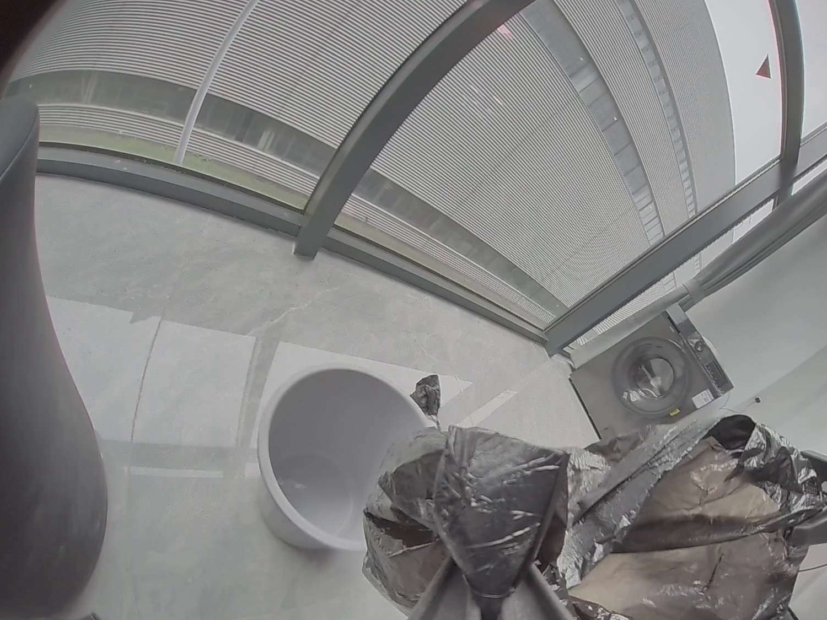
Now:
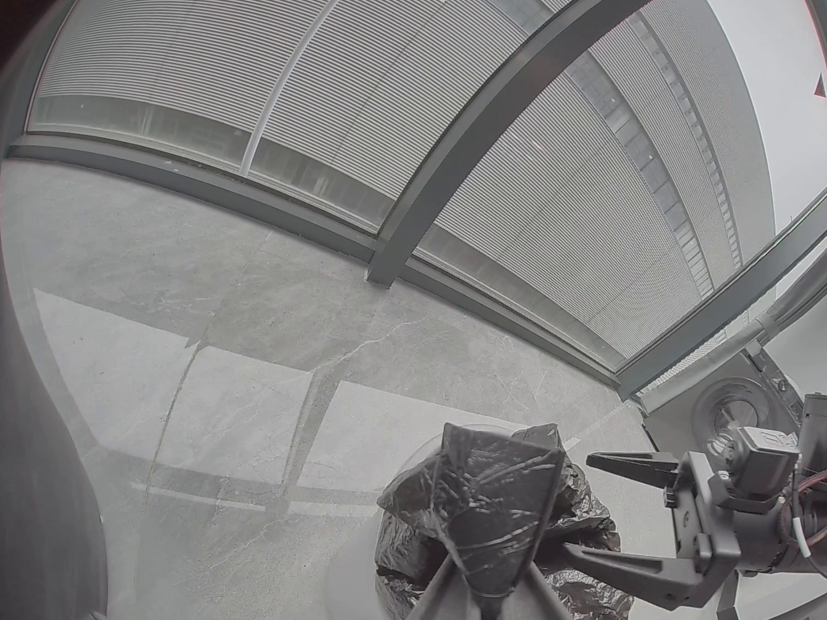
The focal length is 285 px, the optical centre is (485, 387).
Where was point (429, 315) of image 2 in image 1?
[349, 281]
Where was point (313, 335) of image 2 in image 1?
[247, 306]
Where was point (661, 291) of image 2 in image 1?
[582, 255]
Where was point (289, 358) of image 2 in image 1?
[228, 326]
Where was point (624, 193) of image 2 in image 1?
[536, 164]
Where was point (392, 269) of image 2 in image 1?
[316, 242]
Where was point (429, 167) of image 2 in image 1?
[345, 151]
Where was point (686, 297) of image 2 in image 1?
[610, 261]
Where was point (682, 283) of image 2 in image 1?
[605, 247]
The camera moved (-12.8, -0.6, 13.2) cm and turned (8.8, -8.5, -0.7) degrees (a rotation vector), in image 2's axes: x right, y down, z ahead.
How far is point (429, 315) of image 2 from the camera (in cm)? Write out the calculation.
Match in image 1: (349, 281)
Lens distortion: too large to triangulate
Depth by eye: about 70.7 cm
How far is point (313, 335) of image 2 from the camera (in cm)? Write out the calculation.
Match in image 1: (247, 306)
Lens distortion: too large to triangulate
Depth by eye: about 44.0 cm
